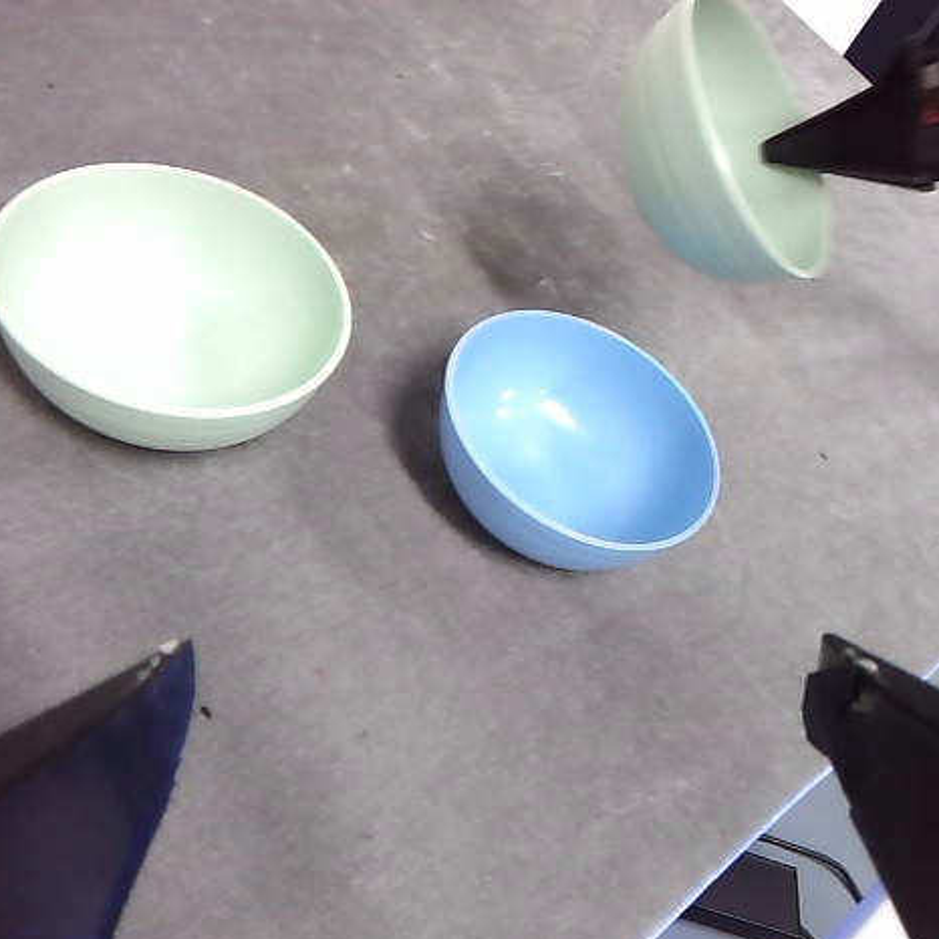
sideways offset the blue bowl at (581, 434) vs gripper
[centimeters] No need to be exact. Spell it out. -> Four centimetres right
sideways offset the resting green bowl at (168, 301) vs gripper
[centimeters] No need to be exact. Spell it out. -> Fifteen centimetres left
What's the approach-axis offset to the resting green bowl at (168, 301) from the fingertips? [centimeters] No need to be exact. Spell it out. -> Thirty centimetres
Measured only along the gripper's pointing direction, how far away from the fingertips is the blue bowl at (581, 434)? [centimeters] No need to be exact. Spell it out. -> Thirty-four centimetres
